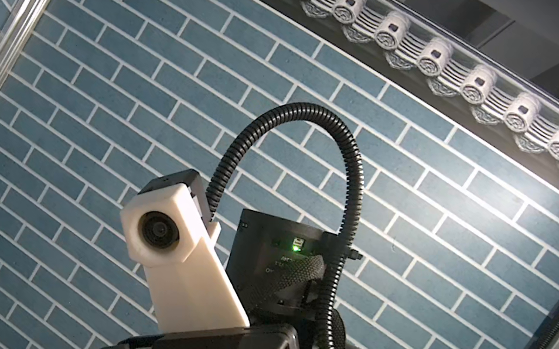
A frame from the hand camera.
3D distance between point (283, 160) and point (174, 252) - 54.4 cm.
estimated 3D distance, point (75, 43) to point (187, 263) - 65.7 cm.
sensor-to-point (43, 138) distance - 64.0 cm.
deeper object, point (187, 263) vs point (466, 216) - Point (466, 216).
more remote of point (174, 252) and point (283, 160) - Point (283, 160).
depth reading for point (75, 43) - 67.8 cm.
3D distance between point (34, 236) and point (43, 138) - 16.8 cm.
